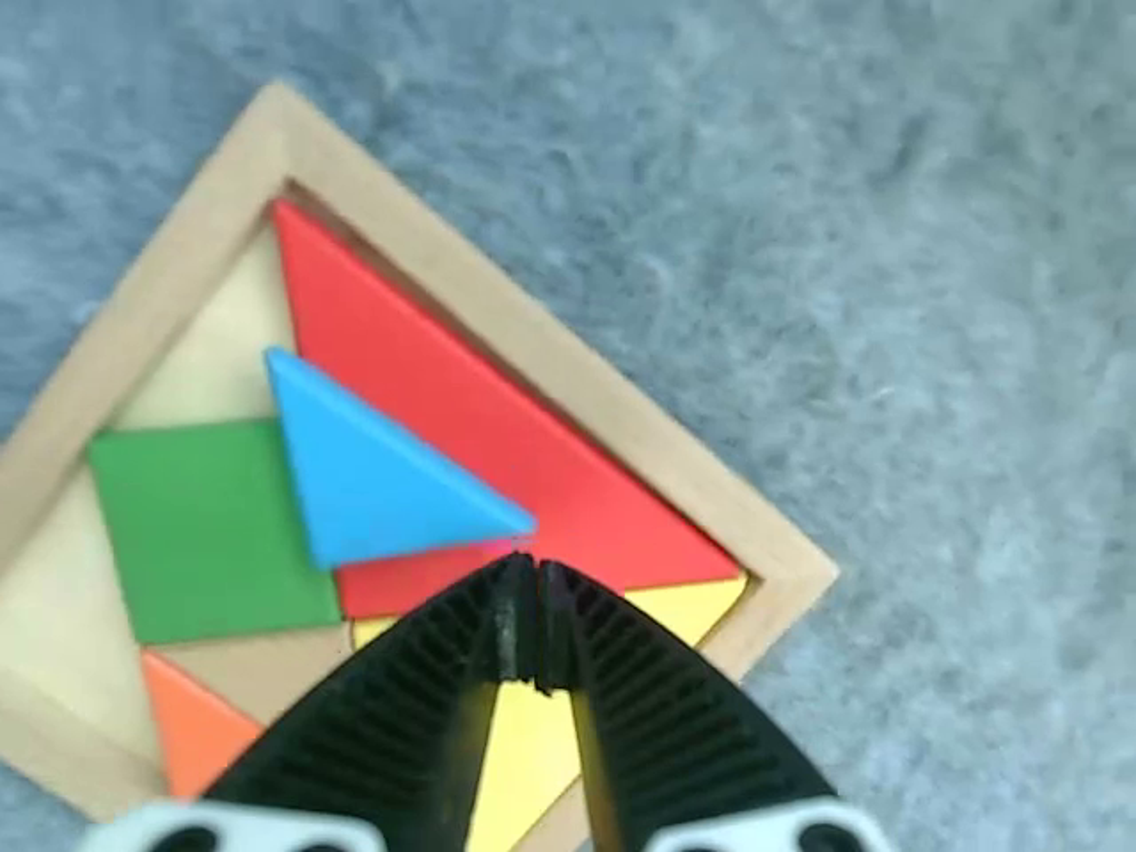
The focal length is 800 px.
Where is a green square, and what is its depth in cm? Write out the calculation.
Position in the image: (205, 535)
Endpoints: (201, 422), (227, 635)
Apparent size = √((227 − 201)² + (635 − 422)²) = 215 px
Physical size ≈ 3.6 cm
Depth = focal length × physical size / apparent size = 800 × 3.6 / 215 = 13.4 cm
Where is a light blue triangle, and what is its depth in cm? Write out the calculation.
Position in the image: (375, 469)
Endpoints: (316, 566), (408, 429)
Apparent size = √((408 − 316)² + (566 − 429)²) = 165 px
Physical size ≈ 2.6 cm
Depth = focal length × physical size / apparent size = 800 × 2.6 / 165 = 12.6 cm
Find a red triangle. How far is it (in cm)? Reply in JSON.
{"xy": [446, 418], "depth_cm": 12.9}
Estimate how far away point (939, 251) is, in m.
0.14
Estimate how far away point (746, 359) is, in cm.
13.9
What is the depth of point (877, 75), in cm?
12.9
